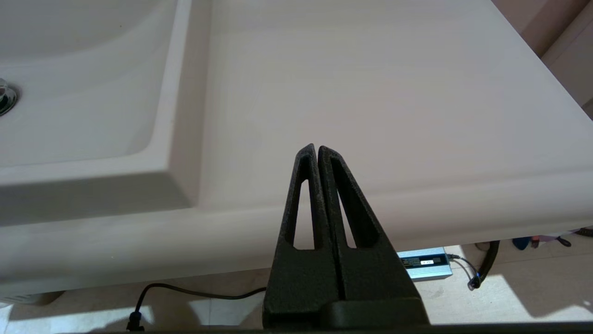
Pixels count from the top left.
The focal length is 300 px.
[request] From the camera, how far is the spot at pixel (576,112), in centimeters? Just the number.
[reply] 28.4
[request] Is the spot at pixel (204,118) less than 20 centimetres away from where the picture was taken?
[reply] No
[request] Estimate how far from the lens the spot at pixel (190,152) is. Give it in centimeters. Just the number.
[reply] 23.6
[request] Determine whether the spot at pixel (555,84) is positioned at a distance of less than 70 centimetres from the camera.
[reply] Yes
